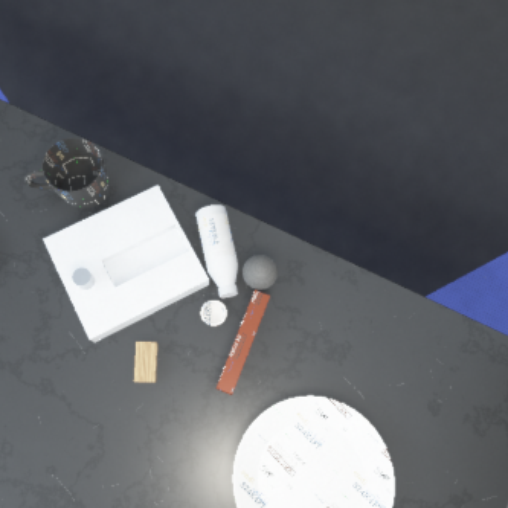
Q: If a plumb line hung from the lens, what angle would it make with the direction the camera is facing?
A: Roughly 19 deg.
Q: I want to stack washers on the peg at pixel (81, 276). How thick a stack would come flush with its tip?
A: Roughly 3 centimeters.
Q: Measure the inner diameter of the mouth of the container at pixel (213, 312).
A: Roughly 3 centimeters.
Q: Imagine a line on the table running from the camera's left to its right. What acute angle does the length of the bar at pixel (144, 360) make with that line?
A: Roughly 90 deg.
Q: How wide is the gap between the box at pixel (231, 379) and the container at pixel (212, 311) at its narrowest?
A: Roughly 3 centimeters.
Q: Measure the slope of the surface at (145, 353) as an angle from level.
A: Roughly 0 deg.
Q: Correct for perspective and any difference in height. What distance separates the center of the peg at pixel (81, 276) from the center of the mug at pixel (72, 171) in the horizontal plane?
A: Roughly 18 centimeters.
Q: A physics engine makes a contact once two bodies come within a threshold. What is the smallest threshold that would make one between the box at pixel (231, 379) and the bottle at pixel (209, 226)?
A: Roughly 2 centimeters.
